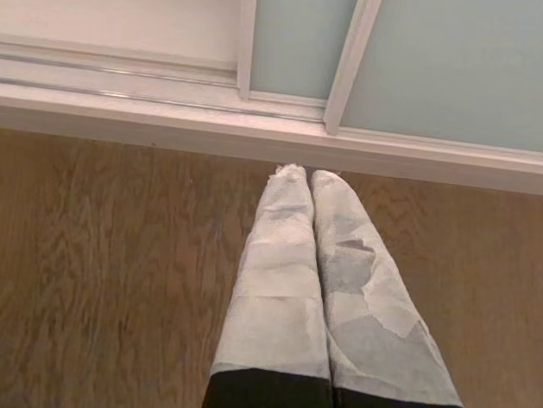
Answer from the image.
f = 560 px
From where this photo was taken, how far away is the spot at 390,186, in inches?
about 31.4 inches
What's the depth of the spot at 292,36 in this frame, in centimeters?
about 64.3 centimeters
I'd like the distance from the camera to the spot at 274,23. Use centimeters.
about 62.9 centimeters
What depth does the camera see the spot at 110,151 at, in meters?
about 0.776 meters
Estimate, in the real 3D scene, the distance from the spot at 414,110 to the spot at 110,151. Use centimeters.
about 41.1 centimeters
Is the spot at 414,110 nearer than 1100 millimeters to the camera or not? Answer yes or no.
yes
